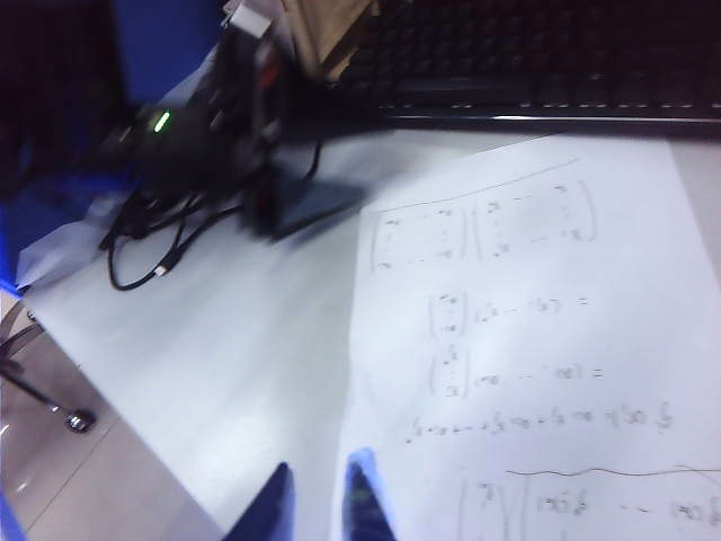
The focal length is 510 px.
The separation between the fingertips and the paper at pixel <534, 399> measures 20.6cm.
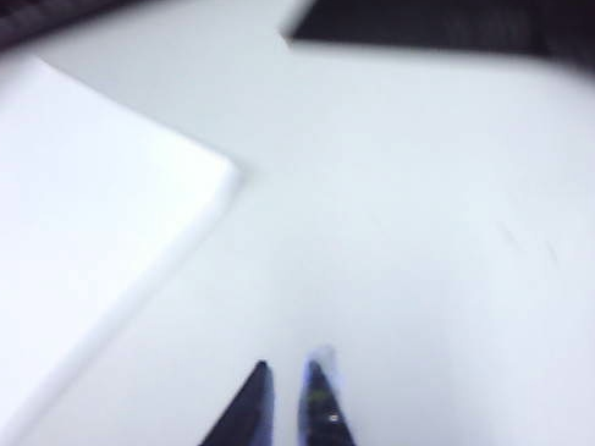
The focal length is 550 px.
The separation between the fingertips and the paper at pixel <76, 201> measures 22.4cm.
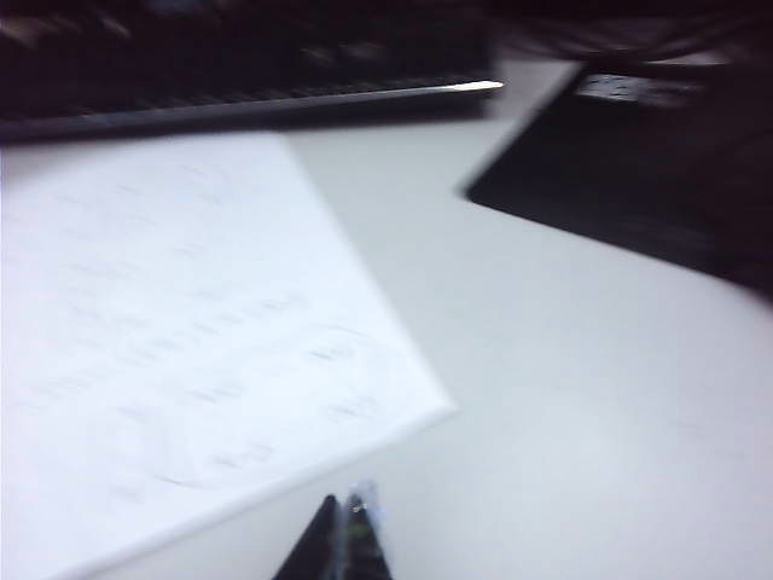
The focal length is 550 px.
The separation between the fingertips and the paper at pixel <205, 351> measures 18.6cm.
